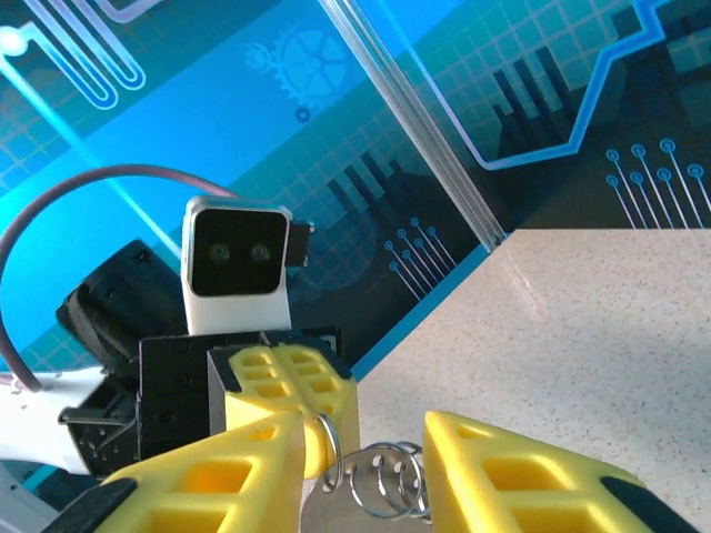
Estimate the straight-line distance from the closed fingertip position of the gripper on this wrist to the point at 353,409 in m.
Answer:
0.07

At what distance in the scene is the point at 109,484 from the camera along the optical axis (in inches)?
2.50

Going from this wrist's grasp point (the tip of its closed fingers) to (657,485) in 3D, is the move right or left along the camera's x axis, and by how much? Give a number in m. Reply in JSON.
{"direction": "right", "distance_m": 0.244}

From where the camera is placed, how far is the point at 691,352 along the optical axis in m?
0.42

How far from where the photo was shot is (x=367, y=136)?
83.8cm

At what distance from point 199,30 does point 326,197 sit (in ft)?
1.14

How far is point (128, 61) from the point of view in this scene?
68.8 cm

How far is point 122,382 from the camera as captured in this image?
0.27 metres

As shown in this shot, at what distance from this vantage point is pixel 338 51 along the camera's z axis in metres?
0.80

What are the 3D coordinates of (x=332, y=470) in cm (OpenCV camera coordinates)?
(-0.7, 6.0, 12.9)

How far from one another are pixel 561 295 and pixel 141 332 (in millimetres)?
559

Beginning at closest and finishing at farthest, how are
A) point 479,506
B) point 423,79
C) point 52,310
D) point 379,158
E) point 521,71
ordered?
point 479,506, point 521,71, point 52,310, point 423,79, point 379,158

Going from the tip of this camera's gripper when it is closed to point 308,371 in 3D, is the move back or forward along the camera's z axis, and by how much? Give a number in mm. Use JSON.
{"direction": "forward", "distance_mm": 83}

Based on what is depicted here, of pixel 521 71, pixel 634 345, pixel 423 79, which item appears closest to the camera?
pixel 634 345

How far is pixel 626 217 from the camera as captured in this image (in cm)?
63.3

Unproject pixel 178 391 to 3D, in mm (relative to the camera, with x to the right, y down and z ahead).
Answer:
(-78, 52, 188)

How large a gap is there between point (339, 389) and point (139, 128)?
69.9 centimetres

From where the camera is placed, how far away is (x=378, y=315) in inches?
34.53

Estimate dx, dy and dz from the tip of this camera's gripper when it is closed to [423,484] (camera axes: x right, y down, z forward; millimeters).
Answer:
(15, 19, 15)

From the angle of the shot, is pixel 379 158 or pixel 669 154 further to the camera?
pixel 379 158

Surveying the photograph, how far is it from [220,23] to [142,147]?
248mm

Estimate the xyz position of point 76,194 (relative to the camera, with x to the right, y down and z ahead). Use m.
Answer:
(-0.443, -0.120, 0.679)

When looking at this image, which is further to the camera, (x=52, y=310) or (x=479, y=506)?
(x=52, y=310)

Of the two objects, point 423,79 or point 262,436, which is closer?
point 262,436

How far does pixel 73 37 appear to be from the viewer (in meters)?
0.66

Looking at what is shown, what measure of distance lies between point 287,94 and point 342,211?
0.23 meters

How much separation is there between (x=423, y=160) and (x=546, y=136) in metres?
0.27
